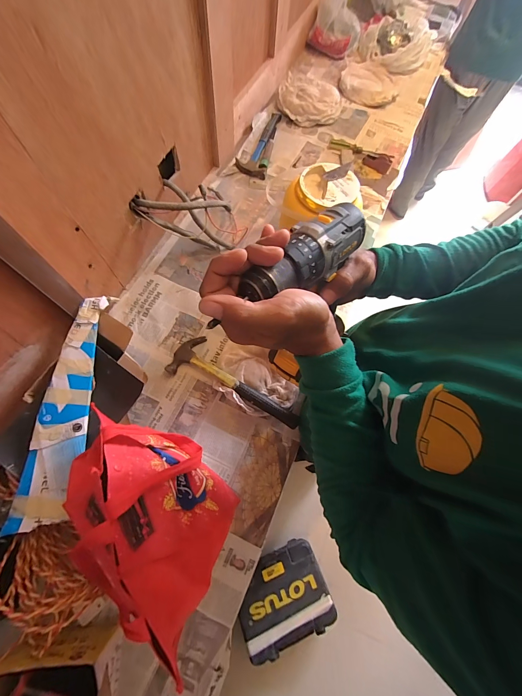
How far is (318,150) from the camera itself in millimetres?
866

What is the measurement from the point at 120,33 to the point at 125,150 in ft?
0.496

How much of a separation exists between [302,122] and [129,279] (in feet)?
2.405

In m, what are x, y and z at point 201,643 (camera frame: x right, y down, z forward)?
(-0.095, 0.470, 0.450)

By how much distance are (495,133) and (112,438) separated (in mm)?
2373

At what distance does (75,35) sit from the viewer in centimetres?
37.2

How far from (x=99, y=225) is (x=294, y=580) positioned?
123.4cm

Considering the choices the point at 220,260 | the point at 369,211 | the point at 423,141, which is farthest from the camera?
the point at 423,141

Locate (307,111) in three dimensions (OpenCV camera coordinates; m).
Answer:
(0.143, -0.734, 0.876)

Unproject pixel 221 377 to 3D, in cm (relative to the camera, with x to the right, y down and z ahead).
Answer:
(-8.3, 6.1, 59.0)

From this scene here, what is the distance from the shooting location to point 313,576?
1.012m

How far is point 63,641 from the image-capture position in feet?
1.322

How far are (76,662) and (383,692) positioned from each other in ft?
6.684

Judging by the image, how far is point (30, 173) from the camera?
0.389 metres

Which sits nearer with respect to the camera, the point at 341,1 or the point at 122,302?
the point at 122,302

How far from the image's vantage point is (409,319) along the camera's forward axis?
1.073 feet

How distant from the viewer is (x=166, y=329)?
2.116ft

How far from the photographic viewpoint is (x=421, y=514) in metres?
0.202

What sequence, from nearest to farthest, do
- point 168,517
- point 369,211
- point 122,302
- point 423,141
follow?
point 168,517, point 122,302, point 369,211, point 423,141

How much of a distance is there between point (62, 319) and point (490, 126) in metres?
2.401

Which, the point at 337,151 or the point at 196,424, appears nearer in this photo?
the point at 196,424

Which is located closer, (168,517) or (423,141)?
(168,517)

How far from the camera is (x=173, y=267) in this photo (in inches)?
27.79
